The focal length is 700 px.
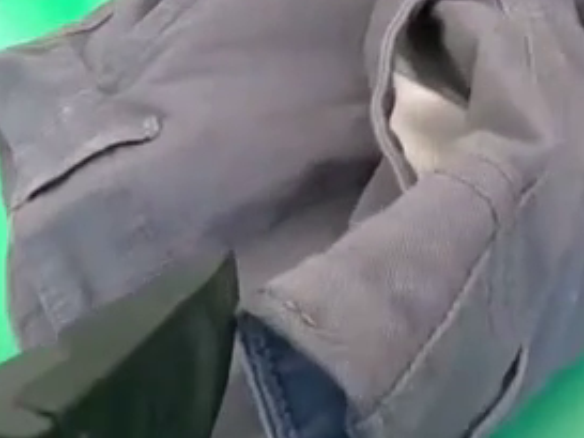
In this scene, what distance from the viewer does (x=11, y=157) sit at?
1.079 ft

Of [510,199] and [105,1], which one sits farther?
[105,1]

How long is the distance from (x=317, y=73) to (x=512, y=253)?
0.151 m

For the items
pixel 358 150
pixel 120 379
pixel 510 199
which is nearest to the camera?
pixel 120 379

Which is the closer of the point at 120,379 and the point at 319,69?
the point at 120,379

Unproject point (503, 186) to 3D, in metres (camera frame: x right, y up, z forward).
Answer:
(0.051, 0.008, 0.162)

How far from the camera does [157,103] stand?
0.979ft

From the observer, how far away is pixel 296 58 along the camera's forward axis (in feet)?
0.972

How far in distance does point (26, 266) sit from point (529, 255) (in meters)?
0.188

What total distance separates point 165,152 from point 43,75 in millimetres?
107

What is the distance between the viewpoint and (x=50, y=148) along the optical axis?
1.014 feet

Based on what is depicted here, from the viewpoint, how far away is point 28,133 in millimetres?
327

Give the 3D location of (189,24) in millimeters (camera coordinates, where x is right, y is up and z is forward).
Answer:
(-45, 88, 316)

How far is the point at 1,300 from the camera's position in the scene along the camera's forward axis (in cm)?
30.3

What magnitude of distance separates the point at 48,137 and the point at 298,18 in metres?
0.122

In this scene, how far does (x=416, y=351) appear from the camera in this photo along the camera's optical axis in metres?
0.140

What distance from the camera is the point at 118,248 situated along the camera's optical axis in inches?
10.59

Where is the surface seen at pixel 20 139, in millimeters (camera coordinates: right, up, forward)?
(-120, 36, 326)

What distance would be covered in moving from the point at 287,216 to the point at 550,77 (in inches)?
4.43

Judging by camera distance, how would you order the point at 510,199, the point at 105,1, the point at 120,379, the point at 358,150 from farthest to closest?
the point at 105,1 → the point at 358,150 → the point at 510,199 → the point at 120,379

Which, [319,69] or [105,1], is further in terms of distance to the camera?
[105,1]

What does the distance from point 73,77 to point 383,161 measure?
0.565 ft

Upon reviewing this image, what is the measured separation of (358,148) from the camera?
258 mm
